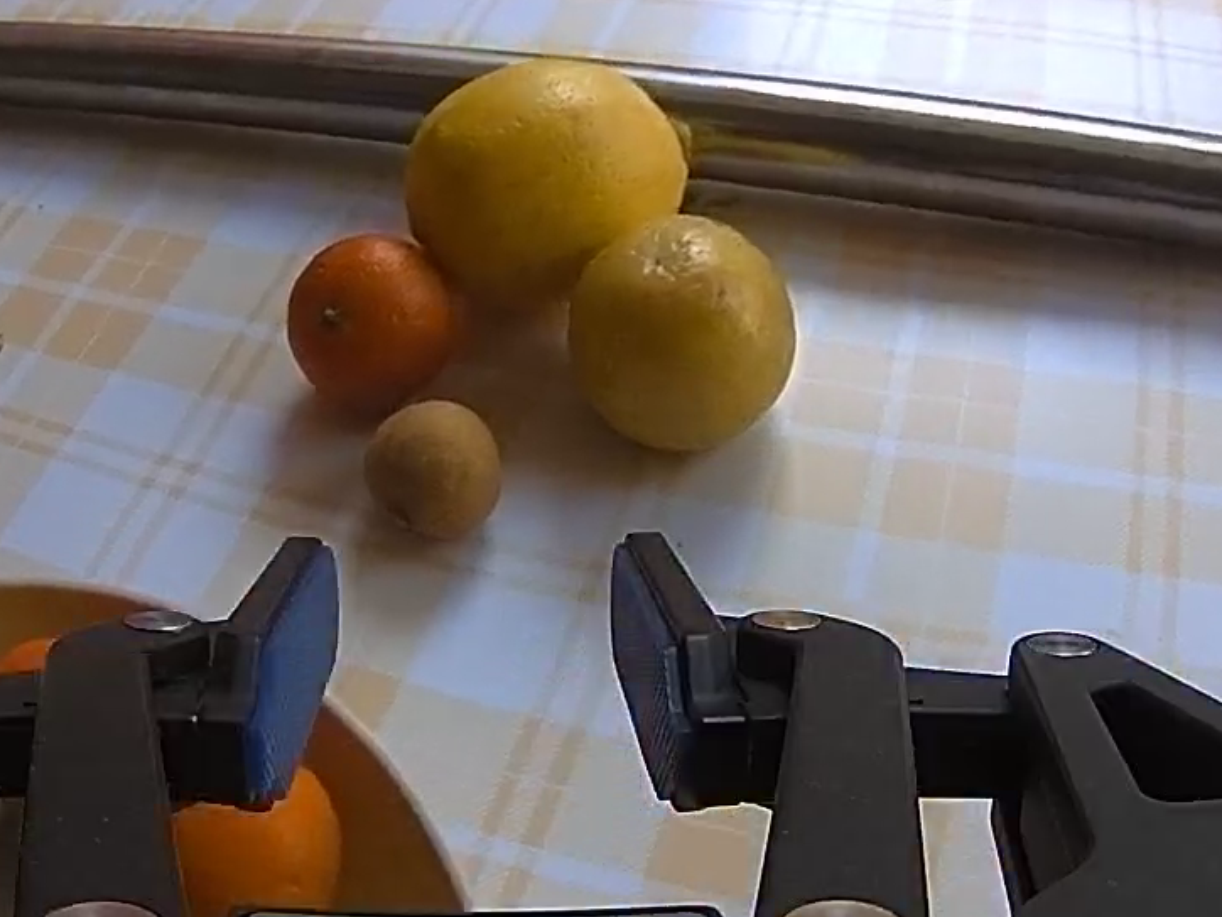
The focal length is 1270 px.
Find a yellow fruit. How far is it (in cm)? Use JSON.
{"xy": [535, 166], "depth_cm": 26.7}
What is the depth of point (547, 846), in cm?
20.4
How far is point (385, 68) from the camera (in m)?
0.336
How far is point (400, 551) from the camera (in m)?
0.256
